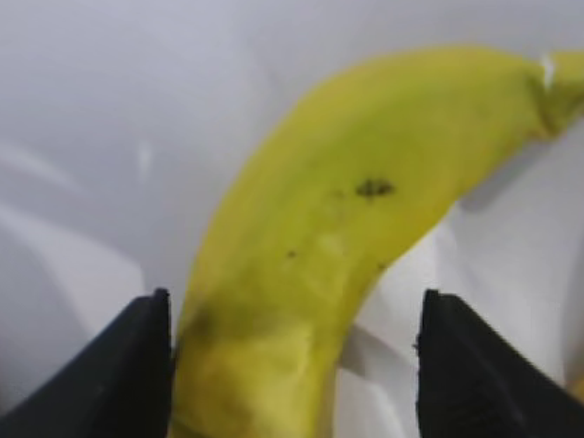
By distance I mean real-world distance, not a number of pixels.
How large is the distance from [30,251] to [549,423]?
12.8 cm

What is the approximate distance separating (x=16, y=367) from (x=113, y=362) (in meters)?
0.097

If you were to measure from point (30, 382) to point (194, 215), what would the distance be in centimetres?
6.5

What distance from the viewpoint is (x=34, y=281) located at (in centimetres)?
16.9

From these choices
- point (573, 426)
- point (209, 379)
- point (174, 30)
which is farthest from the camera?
point (174, 30)

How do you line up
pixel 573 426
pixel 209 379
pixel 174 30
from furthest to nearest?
pixel 174 30 > pixel 209 379 > pixel 573 426

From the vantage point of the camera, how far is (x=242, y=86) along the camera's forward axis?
144mm

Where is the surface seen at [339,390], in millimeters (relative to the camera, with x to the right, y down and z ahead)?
(11, 39, 158)

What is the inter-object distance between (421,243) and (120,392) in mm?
75

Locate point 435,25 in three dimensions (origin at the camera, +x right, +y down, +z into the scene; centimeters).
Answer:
(2.8, -3.7, 13.2)

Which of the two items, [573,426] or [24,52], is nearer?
[573,426]

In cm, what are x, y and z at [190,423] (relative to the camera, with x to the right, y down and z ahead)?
(-1.7, 3.4, 11.6)

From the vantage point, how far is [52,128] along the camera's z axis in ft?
0.513

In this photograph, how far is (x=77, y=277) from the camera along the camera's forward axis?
0.166 meters

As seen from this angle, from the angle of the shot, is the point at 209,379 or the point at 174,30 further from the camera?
the point at 174,30

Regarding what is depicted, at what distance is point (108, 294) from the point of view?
165 millimetres

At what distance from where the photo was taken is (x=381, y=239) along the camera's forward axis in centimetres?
11.1

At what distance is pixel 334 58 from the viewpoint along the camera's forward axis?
138 millimetres

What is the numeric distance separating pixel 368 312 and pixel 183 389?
4.9cm

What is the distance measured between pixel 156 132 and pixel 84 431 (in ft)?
0.278

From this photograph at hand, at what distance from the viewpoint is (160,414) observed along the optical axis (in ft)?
0.363

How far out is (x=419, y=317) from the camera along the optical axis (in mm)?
149

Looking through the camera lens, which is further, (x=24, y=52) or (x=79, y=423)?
(x=24, y=52)
